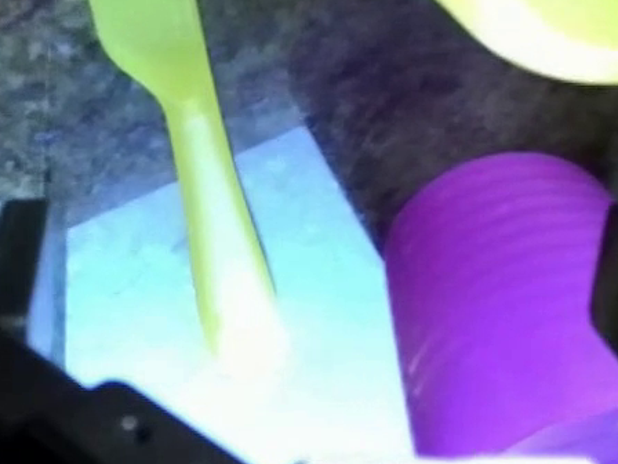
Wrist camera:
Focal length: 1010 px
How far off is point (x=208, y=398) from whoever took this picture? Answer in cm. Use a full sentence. The distance between the lens and point (x=208, y=398) is 29.8 centimetres.
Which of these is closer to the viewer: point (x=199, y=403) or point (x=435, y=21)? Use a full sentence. When point (x=199, y=403) and point (x=435, y=21) are compared by distance to the camera, the closer is point (x=435, y=21).
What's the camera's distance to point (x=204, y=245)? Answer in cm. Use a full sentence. Relative to the camera, point (x=204, y=245) sits at a depth of 25.8 centimetres.
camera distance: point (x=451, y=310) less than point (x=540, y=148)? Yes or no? Yes
